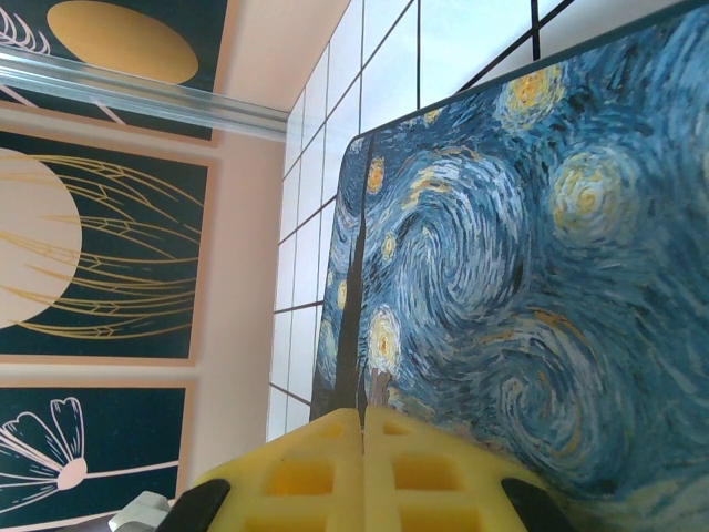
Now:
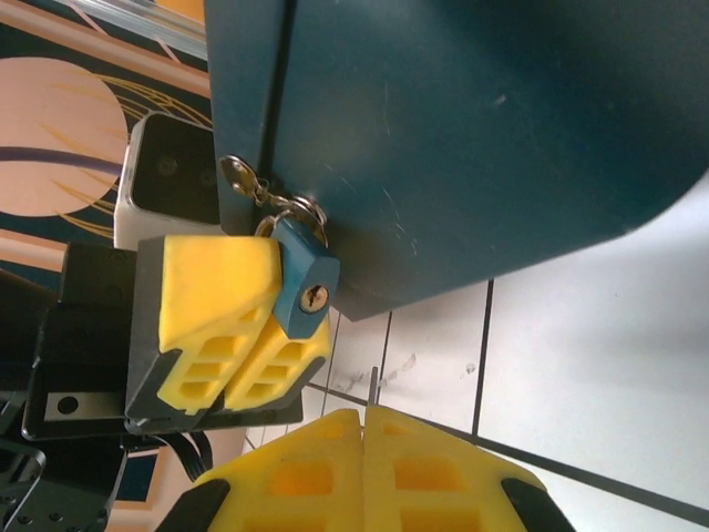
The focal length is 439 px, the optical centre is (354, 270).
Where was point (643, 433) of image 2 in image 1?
out of view
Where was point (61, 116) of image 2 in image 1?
[0, 212]
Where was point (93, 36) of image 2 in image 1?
[21, 111]
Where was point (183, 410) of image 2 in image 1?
out of view
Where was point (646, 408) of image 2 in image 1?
out of view
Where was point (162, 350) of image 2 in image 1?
out of view
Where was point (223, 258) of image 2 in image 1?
out of view
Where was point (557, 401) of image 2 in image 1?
out of view
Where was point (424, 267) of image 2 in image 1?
out of view
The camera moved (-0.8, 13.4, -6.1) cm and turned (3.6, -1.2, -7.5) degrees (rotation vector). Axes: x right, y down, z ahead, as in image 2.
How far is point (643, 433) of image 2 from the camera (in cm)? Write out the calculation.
In image 1: out of view, so can't triangulate
Estimated depth ~ 12.3 cm
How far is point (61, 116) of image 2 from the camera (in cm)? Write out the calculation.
In image 1: (0, 212)
Lens distortion: small
With the camera's turn undone = (0, 212) rotated by (-3.6, 1.2, 7.5) degrees = (27, 197)
Parallax in y = 197 - 116 = 81 px
Pixels from centre = 197 - 270 = -73 px
Depth = (focal length * move down - pixels from centre * move ahead) / parallax = (439 * 13.4 - (-73) * (-6.1)) / 81 = (5882.6 - 445.3) / 81 = 5437.3 / 81 = 67.1 cm
